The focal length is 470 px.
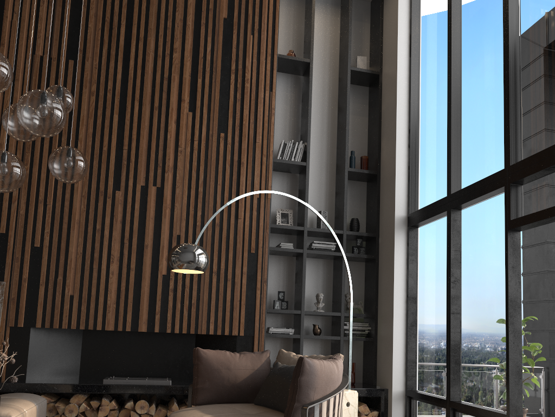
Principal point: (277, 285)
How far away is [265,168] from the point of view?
220 inches

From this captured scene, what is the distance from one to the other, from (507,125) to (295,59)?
118 inches

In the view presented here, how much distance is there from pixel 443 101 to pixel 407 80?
2.64 ft

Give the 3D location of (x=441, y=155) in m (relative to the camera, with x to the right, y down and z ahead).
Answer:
(1.81, -1.43, 5.21)

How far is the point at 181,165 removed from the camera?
5373mm

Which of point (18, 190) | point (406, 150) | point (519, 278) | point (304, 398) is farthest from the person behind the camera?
point (406, 150)

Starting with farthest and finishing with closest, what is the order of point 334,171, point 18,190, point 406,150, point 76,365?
point 334,171
point 406,150
point 76,365
point 18,190

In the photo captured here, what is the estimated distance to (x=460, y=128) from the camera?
4901 mm

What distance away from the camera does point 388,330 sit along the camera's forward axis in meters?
5.60

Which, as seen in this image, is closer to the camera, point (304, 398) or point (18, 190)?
point (304, 398)

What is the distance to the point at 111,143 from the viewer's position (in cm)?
521

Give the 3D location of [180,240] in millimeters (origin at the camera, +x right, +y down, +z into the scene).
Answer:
(-1089, -504, 5311)

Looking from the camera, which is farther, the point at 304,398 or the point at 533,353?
the point at 533,353

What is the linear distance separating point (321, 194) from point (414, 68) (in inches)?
74.7

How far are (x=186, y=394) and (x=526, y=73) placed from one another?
172 inches

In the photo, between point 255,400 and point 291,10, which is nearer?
point 255,400

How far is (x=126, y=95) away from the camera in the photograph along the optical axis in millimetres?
5322

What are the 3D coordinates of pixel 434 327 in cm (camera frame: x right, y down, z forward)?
(170, 45, 514)

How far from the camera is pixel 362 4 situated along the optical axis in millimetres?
6668

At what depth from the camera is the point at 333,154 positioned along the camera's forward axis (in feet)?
20.9

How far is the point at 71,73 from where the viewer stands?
17.0 ft

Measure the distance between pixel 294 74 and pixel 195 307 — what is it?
342 centimetres

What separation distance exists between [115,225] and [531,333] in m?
5.95
